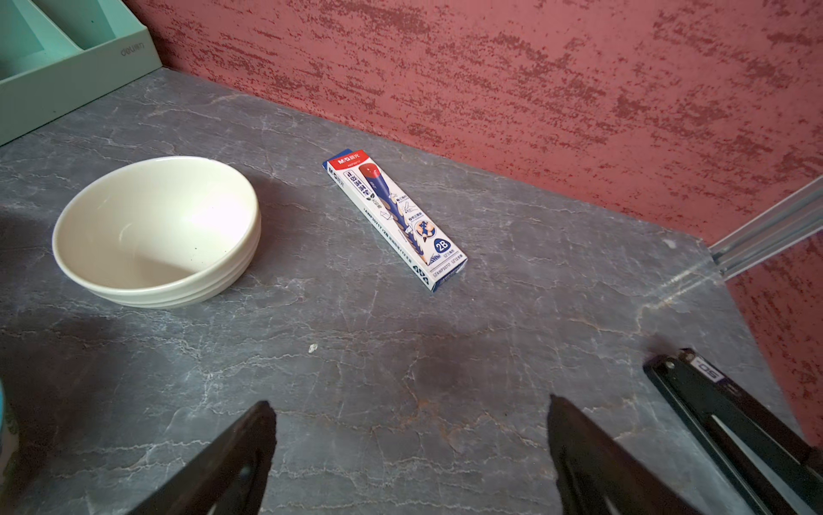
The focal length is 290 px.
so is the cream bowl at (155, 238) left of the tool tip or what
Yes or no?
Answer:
Yes
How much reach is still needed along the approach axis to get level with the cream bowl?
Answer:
14.9 centimetres
